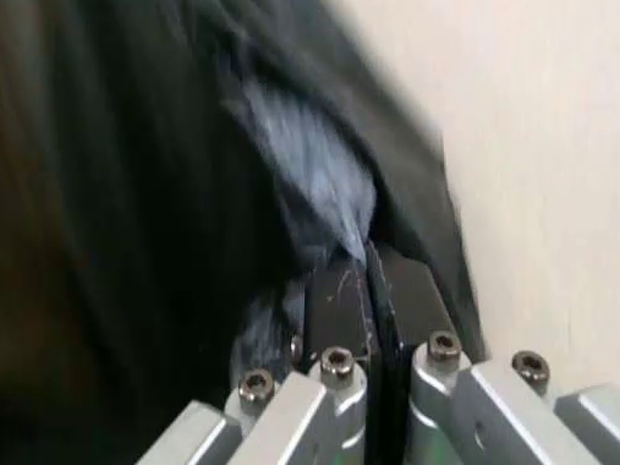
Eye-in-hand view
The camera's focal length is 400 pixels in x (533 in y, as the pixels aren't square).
Operator: What depth would a depth sensor at the camera report for the surface at 374,39, in centimetres?
Robot: 25.0 cm.
Operator: If I drew a straight line from the surface at 596,121 to the surface at 612,365, how long would it be, in centimetres?
Robot: 15.1 cm.
Operator: Which object, the surface at 590,334 or the surface at 596,121, has more distance to the camera?
Robot: The surface at 590,334.
Operator: Find the depth of the surface at 550,263. Give it in centimetres.
Robot: 28.1 cm.
Operator: Give me the depth of the surface at 612,365. Give it in centimetres.
Robot: 30.0 cm.
